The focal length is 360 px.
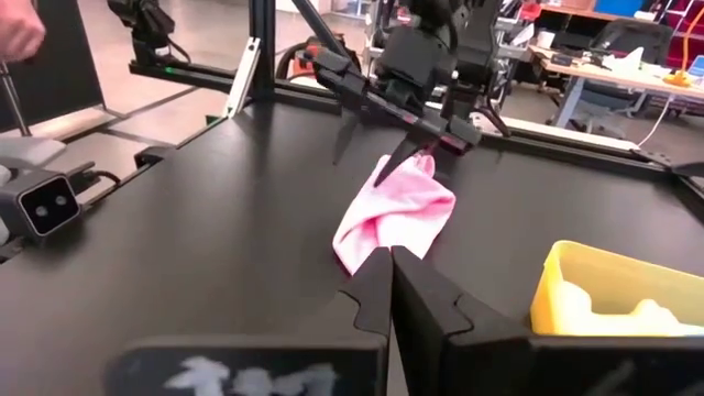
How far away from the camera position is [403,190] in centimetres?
38.9

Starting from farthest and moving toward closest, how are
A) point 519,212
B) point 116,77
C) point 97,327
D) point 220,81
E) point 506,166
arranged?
point 116,77 → point 220,81 → point 506,166 → point 519,212 → point 97,327

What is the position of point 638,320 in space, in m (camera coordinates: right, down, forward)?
(0.202, 0.086, 0.251)

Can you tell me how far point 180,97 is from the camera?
2.914m

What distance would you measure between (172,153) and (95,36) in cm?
394.4

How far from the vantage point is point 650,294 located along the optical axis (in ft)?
0.920

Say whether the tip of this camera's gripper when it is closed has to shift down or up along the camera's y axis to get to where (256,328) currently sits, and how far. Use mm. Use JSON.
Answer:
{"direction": "down", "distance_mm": 78}

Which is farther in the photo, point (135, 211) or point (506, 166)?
point (506, 166)

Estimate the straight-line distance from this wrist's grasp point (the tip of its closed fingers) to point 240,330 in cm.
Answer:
19.6

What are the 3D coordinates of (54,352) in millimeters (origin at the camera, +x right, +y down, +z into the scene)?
(-196, 100, 231)

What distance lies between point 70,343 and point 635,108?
4.150m

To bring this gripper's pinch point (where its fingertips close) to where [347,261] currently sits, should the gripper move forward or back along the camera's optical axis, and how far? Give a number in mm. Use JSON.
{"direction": "forward", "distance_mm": 219}

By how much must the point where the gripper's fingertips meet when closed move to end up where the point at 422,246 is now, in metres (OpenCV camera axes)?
(0.060, 0.029, 0.252)

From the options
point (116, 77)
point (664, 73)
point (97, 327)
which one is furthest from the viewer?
point (116, 77)

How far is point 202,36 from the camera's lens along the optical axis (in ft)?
12.065

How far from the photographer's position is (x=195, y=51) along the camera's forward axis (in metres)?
3.319

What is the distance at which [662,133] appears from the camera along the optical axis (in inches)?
124.62

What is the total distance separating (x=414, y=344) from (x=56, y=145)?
100.6cm

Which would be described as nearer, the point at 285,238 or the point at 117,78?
the point at 285,238

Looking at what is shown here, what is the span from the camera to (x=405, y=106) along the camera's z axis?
0.339m

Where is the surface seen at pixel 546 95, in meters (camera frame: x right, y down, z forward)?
(2.033, -1.101, 3.744)

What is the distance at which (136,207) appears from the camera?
0.359 metres

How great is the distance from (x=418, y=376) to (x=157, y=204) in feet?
1.203

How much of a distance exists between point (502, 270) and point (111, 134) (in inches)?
101.53

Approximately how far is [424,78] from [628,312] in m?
0.258

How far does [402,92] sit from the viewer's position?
1.090 feet

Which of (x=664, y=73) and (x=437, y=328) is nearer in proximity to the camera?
(x=437, y=328)
